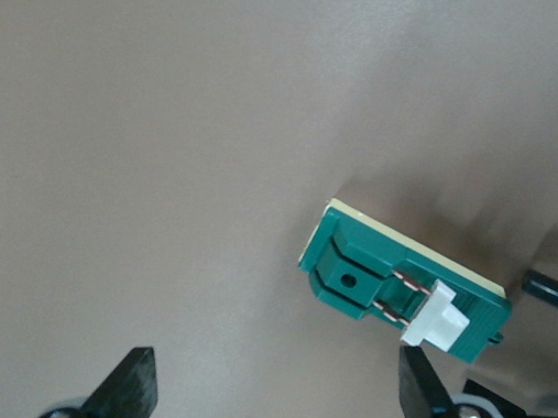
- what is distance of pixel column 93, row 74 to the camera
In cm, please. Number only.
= 28.7
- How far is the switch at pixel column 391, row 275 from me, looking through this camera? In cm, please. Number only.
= 23.0
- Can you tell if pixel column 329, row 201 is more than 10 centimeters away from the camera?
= yes
